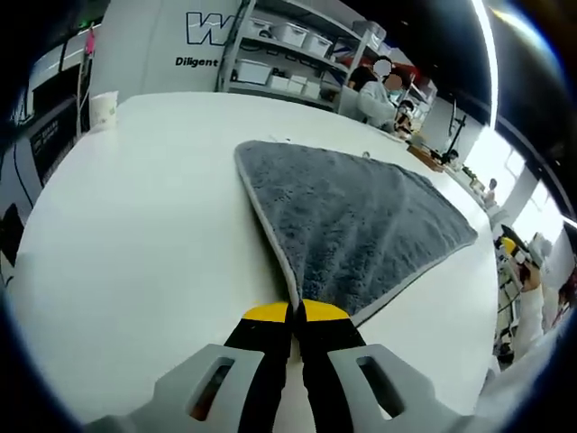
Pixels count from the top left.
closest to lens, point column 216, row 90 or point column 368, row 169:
Point column 368, row 169
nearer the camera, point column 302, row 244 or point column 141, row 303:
Point column 141, row 303
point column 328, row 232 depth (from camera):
18.1 cm
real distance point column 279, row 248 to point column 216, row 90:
251.5 cm
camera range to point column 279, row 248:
15.0 cm
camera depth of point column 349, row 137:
62.5 cm
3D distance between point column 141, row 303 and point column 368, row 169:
41.6 cm
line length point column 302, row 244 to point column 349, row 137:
59.3 cm
